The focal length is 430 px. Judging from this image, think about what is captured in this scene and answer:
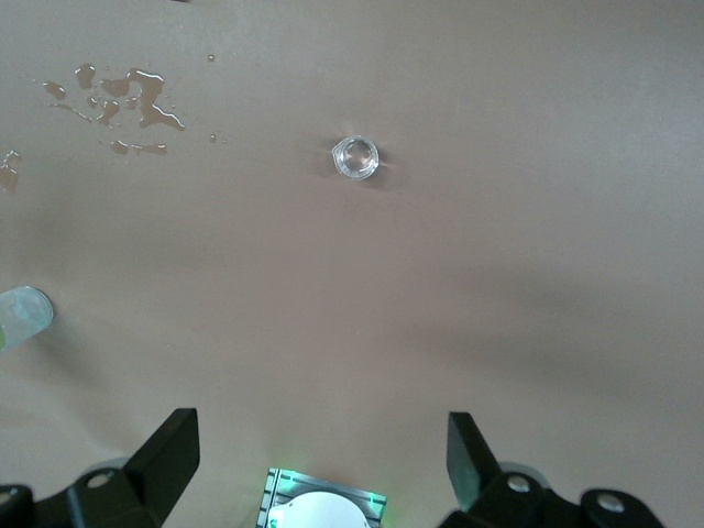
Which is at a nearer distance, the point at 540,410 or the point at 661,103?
the point at 661,103

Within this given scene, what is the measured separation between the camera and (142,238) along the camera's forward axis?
587mm

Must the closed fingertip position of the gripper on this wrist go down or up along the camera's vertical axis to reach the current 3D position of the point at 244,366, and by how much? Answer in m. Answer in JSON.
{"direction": "down", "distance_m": 0.091}

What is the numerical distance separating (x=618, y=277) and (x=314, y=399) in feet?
1.487

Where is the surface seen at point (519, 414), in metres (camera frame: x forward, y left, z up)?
(0.617, -0.240, -0.216)

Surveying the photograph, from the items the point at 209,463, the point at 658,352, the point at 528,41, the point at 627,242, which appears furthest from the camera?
the point at 209,463

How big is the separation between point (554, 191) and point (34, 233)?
707 millimetres

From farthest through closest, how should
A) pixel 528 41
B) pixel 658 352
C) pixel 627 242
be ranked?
pixel 658 352 > pixel 627 242 > pixel 528 41

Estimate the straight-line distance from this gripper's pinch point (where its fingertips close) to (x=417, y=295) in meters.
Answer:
0.424

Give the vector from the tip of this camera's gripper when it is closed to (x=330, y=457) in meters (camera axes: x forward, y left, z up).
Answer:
(0.507, 0.028, -0.242)

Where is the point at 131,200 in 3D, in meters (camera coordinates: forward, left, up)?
(0.572, 0.302, 0.088)

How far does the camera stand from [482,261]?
555mm

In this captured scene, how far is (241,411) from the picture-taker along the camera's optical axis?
2.162 ft

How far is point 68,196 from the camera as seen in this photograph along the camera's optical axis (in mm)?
578

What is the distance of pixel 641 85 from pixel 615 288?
246 mm

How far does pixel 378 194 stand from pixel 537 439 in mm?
432

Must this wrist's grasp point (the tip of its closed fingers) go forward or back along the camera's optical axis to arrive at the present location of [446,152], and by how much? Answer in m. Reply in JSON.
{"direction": "forward", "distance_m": 0.354}

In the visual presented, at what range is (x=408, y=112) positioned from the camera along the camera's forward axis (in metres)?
0.508

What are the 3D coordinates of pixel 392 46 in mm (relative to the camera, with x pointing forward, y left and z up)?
(488, -43, 253)

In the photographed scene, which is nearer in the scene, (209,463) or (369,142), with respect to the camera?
(369,142)

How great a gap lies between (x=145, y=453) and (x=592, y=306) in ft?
1.897

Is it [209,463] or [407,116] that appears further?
[209,463]

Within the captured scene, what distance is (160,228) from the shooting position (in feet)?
1.904

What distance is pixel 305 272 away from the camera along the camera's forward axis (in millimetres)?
580

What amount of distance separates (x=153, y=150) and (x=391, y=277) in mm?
352

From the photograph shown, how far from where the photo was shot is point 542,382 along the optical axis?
599 millimetres

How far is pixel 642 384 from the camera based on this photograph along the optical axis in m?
0.586
